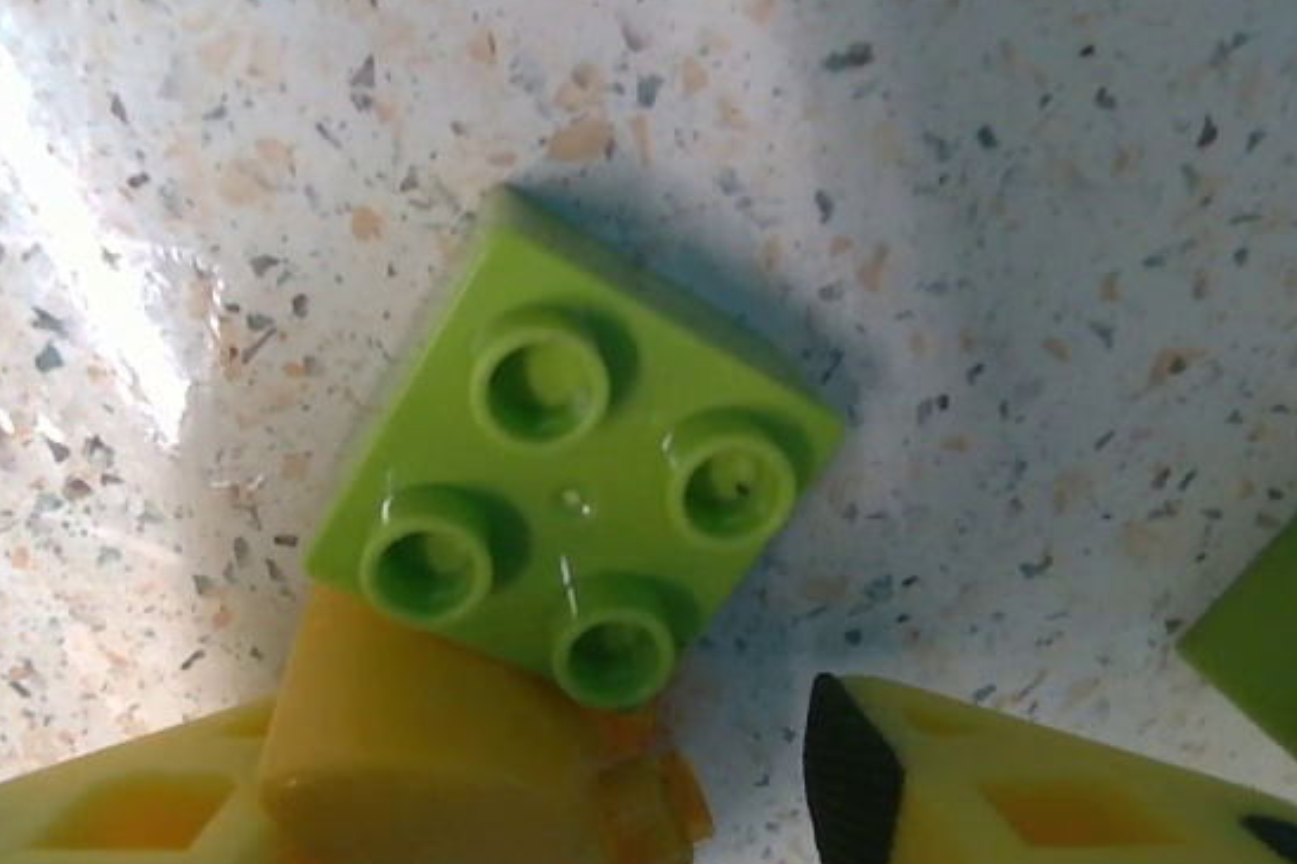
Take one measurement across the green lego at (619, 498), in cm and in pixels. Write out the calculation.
Actual span ≈ 3.2 cm
Opposite edges: (396, 373), (747, 570)
Span in the image = √((747 − 396)² + (570 − 373)²) = 403 px
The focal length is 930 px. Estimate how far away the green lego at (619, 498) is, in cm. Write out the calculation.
Depth = focal length × actual span ÷ span in the image = 930 × 3.2 ÷ 403 = 7.4 cm
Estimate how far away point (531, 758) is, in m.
0.067
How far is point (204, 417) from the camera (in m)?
0.086
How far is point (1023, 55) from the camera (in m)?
0.081
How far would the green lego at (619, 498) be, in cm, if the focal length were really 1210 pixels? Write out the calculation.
Depth = focal length × actual span ÷ span in the image = 1210 × 3.2 ÷ 403 = 9.6 cm
